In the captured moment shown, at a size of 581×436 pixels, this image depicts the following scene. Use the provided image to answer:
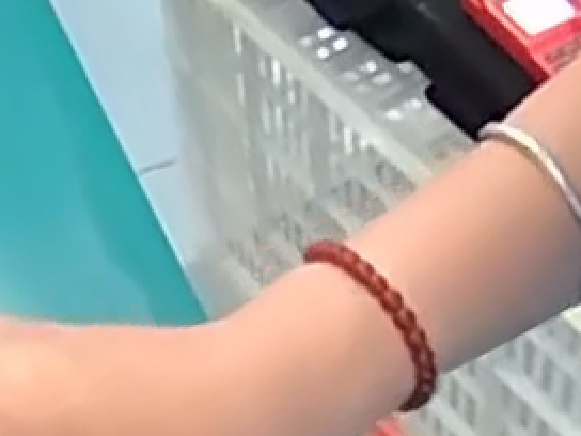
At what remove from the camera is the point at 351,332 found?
391mm

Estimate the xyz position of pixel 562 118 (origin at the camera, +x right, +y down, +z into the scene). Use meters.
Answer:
(0.080, -0.029, 0.429)

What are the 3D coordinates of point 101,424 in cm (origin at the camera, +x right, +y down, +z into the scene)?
(-4.7, 5.1, 36.6)

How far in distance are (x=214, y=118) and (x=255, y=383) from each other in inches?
38.93

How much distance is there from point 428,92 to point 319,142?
0.411 feet

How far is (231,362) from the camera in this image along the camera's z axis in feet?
1.269

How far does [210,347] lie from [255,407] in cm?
2.2

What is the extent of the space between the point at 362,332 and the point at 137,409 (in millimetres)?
63

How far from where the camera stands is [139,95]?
231.1 cm

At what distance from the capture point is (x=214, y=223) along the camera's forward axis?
1.460m

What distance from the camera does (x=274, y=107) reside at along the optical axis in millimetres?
1158

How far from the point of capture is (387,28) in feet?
3.356

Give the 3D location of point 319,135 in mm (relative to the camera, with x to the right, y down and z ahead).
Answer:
(22, -63, 1125)

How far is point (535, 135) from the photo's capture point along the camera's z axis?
427 millimetres

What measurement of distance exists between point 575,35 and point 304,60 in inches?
10.51

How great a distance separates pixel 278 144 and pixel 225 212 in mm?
259

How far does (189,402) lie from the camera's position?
374mm

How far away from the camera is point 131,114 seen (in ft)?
7.623
